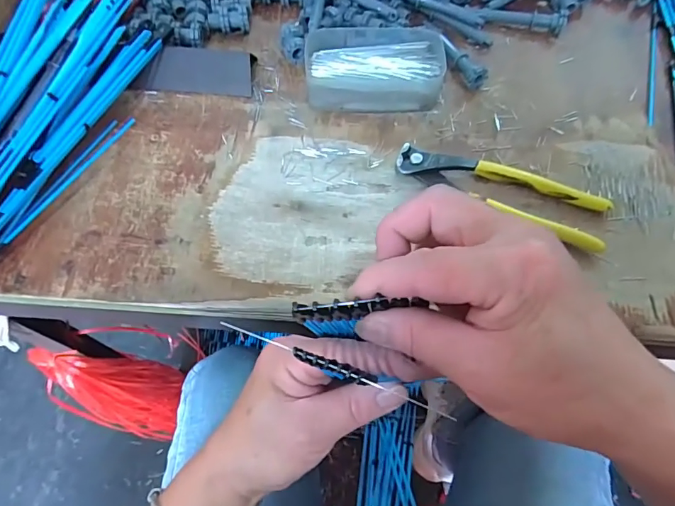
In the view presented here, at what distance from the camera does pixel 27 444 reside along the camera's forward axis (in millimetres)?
1022

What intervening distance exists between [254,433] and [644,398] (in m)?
0.166

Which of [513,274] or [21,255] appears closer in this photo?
[513,274]

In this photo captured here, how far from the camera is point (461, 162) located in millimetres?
361

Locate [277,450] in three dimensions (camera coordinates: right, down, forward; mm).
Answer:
(-30, 97, 222)

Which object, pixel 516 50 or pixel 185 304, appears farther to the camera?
pixel 516 50

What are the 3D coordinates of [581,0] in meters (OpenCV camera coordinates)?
(0.250, -0.259, 0.461)

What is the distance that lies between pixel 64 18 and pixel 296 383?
1.116ft

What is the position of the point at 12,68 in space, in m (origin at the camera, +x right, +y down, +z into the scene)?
(-0.234, -0.133, 0.324)

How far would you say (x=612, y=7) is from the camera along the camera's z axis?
1.574 feet

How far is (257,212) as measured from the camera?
1.160ft

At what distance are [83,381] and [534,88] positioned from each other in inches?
22.20

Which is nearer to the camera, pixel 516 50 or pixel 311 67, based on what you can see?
pixel 311 67

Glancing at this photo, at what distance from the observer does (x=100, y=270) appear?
12.98 inches

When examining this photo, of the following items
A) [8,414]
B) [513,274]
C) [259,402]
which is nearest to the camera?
[513,274]

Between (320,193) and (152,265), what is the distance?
0.458 feet

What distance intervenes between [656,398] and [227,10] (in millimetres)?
448

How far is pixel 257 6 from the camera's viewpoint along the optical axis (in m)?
0.462

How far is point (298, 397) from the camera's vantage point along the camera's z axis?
0.225m

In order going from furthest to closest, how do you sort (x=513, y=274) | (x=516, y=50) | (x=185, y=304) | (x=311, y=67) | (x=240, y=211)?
(x=516, y=50), (x=311, y=67), (x=240, y=211), (x=185, y=304), (x=513, y=274)

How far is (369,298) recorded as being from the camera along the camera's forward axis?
0.593 feet

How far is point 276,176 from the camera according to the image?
36.9 centimetres
